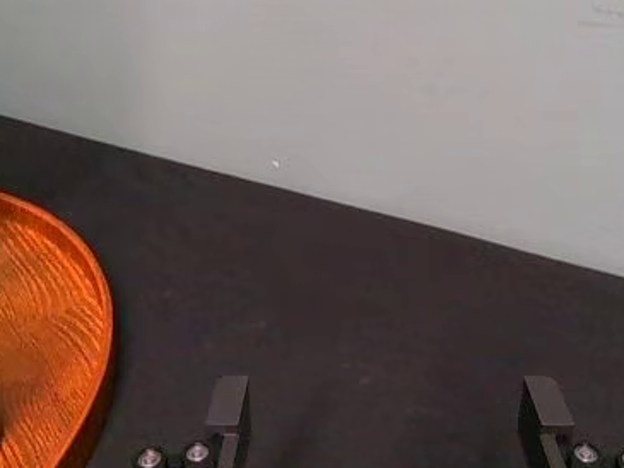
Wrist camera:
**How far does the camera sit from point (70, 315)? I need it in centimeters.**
33.4 cm

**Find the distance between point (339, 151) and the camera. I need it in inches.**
17.2 in

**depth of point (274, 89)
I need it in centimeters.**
43.7 cm

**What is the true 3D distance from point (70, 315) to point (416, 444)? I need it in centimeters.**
17.4 cm

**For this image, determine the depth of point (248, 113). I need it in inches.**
17.9 in

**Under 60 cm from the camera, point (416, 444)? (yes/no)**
yes

